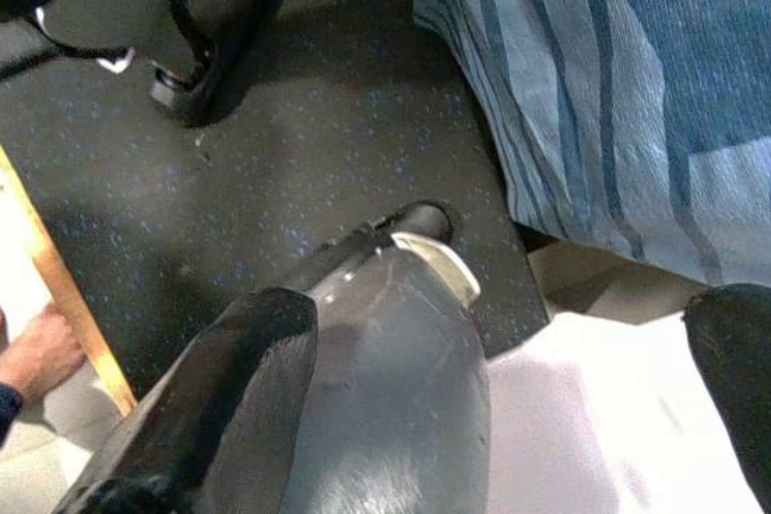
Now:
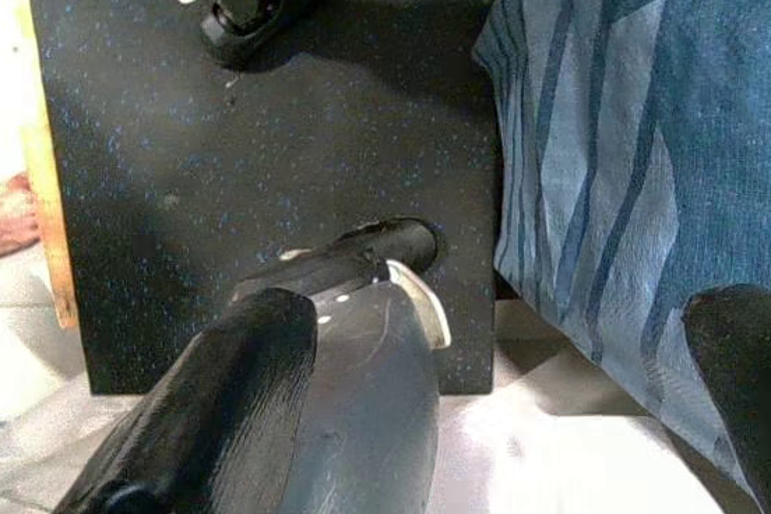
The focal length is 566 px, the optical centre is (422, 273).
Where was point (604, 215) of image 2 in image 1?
[588, 100]
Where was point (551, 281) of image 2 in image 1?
[565, 197]
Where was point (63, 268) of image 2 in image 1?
[112, 368]
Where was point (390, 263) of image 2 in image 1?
[395, 236]
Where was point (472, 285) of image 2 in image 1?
[498, 245]
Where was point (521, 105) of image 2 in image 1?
[472, 38]
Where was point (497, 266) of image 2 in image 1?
[515, 217]
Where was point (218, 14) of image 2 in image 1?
[163, 78]
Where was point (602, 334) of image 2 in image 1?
[634, 224]
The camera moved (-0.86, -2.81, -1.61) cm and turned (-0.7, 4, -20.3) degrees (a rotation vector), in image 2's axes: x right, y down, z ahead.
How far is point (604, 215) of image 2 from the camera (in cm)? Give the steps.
In image 1: (588, 100)
Lens distortion: small
Without the rotation = (588, 100) rotated by (0.7, -4, 20.3) degrees = (597, 157)
Shift in y = 157 − 215 = -58 px
Pixels from centre = 157 − 273 = -116 px
Depth = (focal length × move down − pixels from centre × move ahead) ÷ shift = (566 × (-2.81) − (-116) × (-1.61)) ÷ (-58) = (-1590.46 − 186.76) ÷ (-58) = -1777.22 ÷ (-58) = 30.6 cm
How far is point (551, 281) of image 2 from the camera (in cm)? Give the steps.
In image 1: (565, 197)
Lens distortion: small
Without the rotation = (565, 197) rotated by (0.7, -4, 20.3) degrees = (543, 238)
Shift in y = 238 − 281 = -43 px
Pixels from centre = 238 − 273 = -35 px
Depth = (focal length × move down − pixels from centre × move ahead) ÷ shift = (566 × (-2.81) − (-35) × (-1.61)) ÷ (-43) = (-1590.46 − 56.35) ÷ (-43) = -1646.81 ÷ (-43) = 38.3 cm
